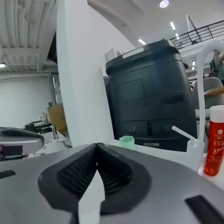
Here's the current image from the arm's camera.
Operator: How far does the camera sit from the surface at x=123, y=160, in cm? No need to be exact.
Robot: ~7 centimetres
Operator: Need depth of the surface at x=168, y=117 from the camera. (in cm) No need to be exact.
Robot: ~50 centimetres
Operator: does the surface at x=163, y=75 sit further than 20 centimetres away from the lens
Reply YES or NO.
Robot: YES
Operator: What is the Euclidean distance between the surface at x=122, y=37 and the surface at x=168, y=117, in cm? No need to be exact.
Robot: ~301 centimetres
